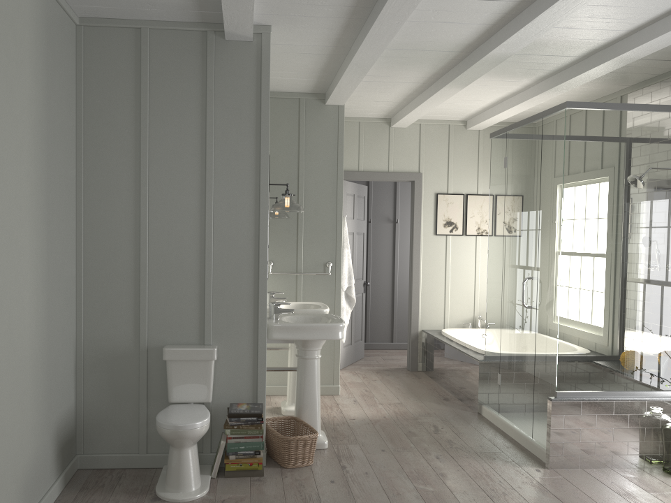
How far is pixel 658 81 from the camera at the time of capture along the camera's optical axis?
503cm

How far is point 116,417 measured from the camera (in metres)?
3.77

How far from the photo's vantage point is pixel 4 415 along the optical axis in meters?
2.60

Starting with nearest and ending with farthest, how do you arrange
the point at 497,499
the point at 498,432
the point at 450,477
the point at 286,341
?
the point at 497,499 < the point at 450,477 < the point at 286,341 < the point at 498,432

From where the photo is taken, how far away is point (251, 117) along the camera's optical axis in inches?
152

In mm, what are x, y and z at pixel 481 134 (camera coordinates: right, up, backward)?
(1608, 1291, -6959)

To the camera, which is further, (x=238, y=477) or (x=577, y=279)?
(x=577, y=279)

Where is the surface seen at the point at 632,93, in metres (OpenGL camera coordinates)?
(2.49, 1.32, -5.38)

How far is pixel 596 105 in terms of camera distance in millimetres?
4057

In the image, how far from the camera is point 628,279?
4137 millimetres

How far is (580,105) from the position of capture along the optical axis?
4041 millimetres

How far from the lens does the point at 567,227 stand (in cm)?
407

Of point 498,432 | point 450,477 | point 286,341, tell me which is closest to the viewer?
point 450,477

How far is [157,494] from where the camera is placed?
340 centimetres

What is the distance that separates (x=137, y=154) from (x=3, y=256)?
1340 mm

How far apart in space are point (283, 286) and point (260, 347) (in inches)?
71.3

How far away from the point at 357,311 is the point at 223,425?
12.3 ft

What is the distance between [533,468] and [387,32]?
289cm

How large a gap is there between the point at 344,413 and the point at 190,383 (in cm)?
181

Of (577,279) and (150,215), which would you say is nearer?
(150,215)

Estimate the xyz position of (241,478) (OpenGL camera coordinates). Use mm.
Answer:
(-575, -1380, -3704)

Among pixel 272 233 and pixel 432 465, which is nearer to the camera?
pixel 432 465

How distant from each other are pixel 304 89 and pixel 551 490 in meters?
3.71
